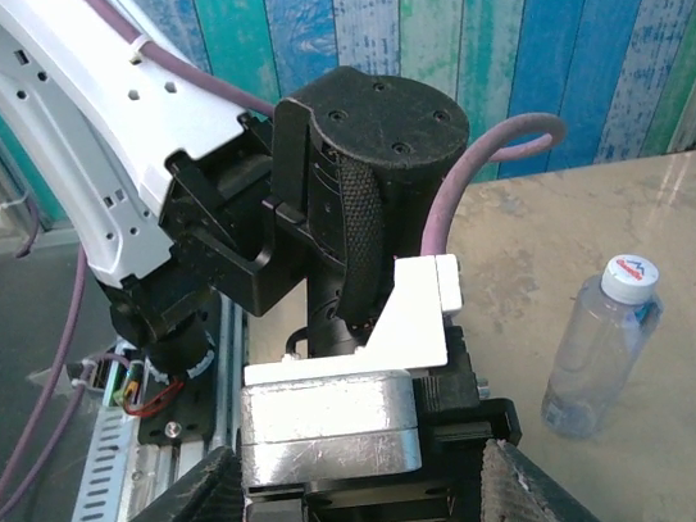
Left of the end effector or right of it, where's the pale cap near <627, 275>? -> Right.
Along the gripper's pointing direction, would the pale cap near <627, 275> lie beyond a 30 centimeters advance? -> No.
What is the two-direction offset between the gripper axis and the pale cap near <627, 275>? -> 17.3 centimeters to the right; 6.5 centimeters down.
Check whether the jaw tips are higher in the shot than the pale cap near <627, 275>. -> No.
